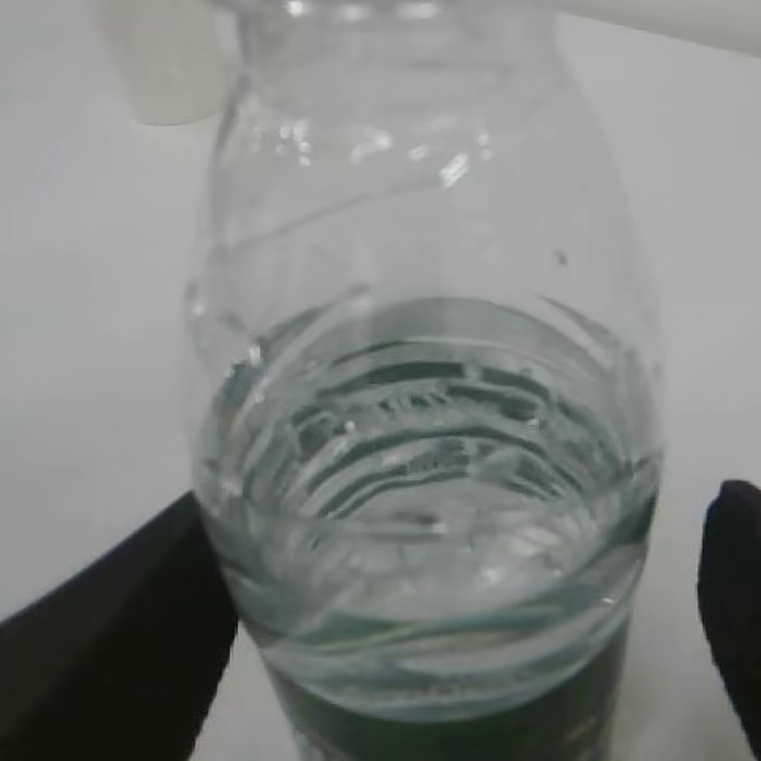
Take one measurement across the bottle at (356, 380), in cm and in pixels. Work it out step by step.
Actual span: about 15.6 cm
Edges: (191, 380), (658, 380)
Span in pixels = 658 - 191 = 467 px
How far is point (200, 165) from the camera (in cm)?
38.9
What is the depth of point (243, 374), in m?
0.265
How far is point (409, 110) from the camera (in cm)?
42.4
